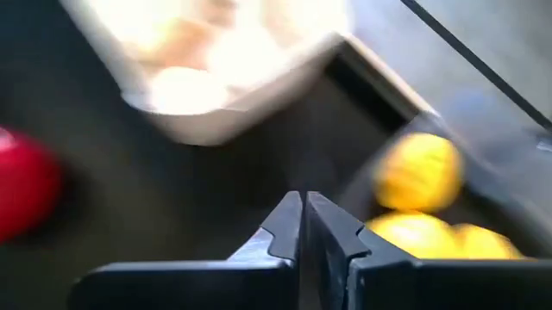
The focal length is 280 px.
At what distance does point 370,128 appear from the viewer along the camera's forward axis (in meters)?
0.259

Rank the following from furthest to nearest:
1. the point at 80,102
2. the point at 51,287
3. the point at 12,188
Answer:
the point at 80,102 → the point at 51,287 → the point at 12,188

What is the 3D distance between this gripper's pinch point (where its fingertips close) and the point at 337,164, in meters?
0.141

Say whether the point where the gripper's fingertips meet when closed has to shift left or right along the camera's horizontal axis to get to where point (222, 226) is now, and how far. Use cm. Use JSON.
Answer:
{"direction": "left", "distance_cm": 5.5}

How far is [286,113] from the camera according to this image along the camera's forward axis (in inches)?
9.68

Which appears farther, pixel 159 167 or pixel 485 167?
pixel 485 167

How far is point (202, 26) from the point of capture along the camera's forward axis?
220 millimetres

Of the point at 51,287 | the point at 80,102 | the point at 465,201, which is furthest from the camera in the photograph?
the point at 465,201

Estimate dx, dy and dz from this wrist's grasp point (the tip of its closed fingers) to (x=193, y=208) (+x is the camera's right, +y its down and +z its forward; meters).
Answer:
(-0.077, 0.022, 0.103)

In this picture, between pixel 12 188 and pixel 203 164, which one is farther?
pixel 203 164

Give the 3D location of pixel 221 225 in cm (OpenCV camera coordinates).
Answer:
(-4.6, 5.3, 21.3)

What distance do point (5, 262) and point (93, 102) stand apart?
0.390ft

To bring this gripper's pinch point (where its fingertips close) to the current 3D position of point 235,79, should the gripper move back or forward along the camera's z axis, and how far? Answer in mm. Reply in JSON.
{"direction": "forward", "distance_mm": 91}

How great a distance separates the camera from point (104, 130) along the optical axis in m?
0.211

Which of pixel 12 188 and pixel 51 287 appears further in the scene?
pixel 51 287

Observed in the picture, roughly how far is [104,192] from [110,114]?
0.196 ft

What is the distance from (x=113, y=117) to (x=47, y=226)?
0.087m

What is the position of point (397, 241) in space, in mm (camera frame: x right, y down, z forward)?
(70, 53, 171)

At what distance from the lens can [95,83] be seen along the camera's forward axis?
0.218m

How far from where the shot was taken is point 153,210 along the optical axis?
0.205 meters

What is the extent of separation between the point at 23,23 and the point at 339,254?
0.292m

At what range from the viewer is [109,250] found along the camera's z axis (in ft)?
0.634

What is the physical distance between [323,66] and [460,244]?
183 mm

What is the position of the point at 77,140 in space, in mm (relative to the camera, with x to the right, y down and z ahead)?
(-151, -11, 206)

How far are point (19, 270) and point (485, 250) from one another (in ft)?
1.030

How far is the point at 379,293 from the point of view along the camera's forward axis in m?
0.047

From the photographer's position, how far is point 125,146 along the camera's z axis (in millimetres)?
212
